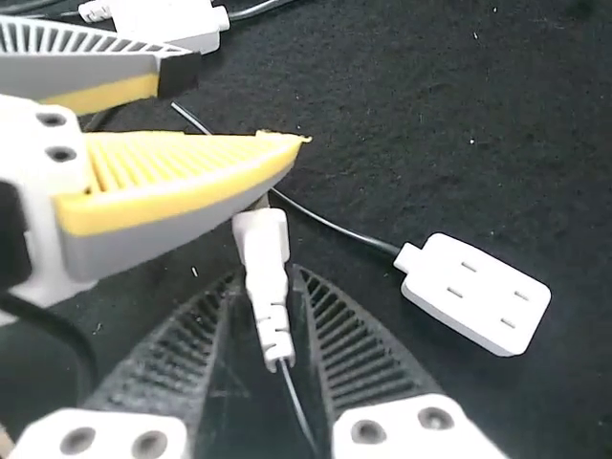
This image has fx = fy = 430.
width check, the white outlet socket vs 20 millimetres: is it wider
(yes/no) yes
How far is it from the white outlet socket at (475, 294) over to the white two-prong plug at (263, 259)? around 89 millimetres
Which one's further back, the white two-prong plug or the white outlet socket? the white outlet socket
